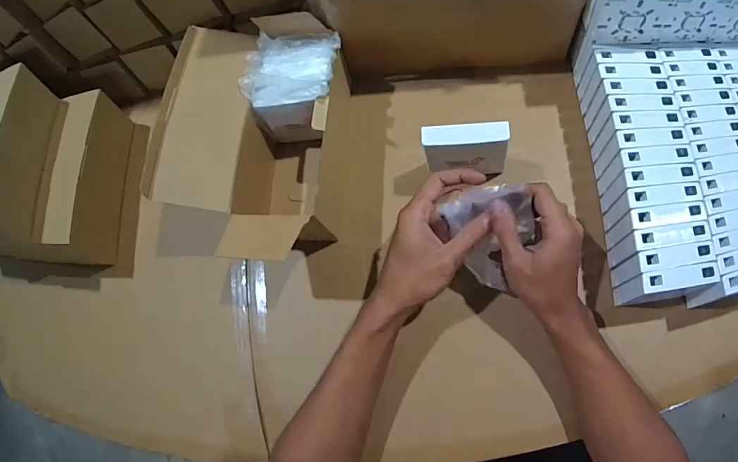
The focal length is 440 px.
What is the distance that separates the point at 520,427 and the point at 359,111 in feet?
1.312

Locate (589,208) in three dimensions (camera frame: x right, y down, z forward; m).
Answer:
(0.240, -0.018, 0.434)

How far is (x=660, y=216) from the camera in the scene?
1.124 ft

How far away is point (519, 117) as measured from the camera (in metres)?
0.476

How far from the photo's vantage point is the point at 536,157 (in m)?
0.456

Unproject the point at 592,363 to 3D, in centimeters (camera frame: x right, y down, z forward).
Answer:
(18.6, 12.8, 33.9)

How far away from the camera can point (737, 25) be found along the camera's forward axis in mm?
335

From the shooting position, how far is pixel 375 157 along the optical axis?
1.624 feet

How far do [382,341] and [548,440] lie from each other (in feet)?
0.655

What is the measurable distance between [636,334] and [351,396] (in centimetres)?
29.4

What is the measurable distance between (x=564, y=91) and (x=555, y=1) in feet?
0.440

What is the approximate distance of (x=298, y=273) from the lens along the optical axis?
1.564ft

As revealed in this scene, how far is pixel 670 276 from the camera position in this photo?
32.6cm

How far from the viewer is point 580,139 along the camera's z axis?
1.493ft

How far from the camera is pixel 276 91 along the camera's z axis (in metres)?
0.419

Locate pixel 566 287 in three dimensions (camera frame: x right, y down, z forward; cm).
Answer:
(16.5, 5.4, 34.4)

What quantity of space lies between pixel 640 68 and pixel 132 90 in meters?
0.646
